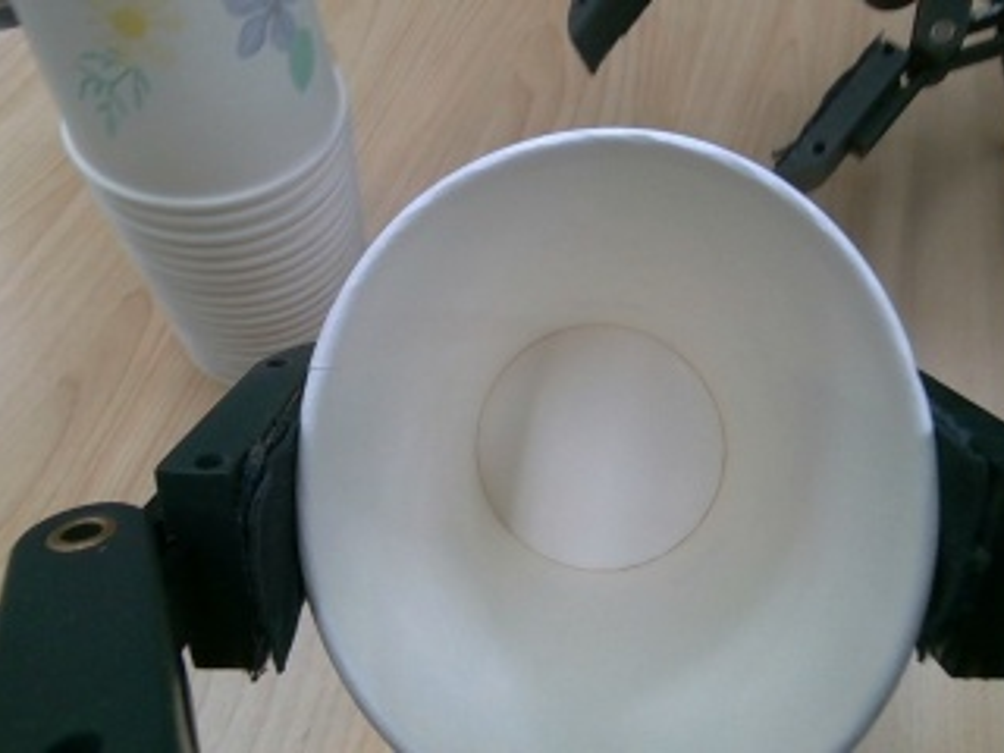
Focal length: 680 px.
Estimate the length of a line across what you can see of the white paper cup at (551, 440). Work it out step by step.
Actual size ≈ 7.1 cm
Edge pixels: (302, 440), (933, 440)
Size in the image = 933 - 302 = 631 px
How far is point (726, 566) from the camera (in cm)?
9.4
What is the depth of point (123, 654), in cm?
5.1
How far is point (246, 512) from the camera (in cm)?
6.9
